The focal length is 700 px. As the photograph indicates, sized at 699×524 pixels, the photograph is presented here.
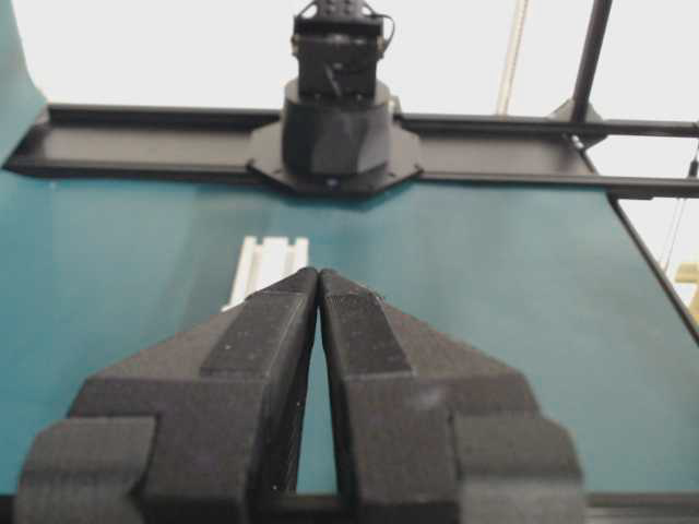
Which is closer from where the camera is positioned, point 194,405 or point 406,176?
point 194,405

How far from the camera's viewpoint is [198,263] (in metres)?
0.657

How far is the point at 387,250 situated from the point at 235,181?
218 mm

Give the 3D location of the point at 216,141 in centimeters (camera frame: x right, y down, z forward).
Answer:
(-15.4, -14.9, 89.0)

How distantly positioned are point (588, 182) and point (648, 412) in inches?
14.59

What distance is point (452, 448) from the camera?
0.276 ft

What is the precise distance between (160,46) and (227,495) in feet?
4.062

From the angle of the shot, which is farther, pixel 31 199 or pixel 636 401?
pixel 31 199

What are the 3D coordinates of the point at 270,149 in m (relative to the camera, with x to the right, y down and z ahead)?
(-0.080, -0.131, 0.837)

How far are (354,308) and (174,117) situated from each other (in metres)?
0.863

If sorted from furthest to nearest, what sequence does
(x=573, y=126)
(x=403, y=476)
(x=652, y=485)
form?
(x=573, y=126)
(x=652, y=485)
(x=403, y=476)

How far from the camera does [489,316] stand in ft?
1.970

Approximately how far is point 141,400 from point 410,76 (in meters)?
1.317

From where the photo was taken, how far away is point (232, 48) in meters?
1.230

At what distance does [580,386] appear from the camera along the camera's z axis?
52.9 cm

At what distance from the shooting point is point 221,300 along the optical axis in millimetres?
602

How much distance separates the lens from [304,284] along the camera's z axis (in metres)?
0.148

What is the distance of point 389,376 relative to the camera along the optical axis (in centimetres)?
9.6

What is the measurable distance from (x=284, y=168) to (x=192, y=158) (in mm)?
127

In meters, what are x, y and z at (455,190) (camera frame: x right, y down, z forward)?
(0.137, -0.077, 0.801)

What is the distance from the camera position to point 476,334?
1.893 ft

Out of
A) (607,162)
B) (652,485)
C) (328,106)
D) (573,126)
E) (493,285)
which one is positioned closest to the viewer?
(652,485)
